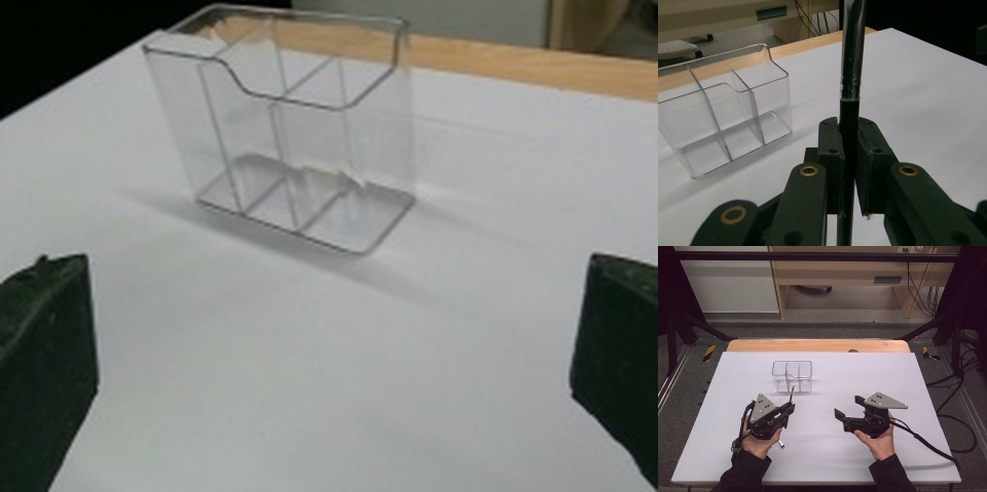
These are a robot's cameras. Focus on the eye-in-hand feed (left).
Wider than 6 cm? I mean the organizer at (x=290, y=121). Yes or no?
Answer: Yes
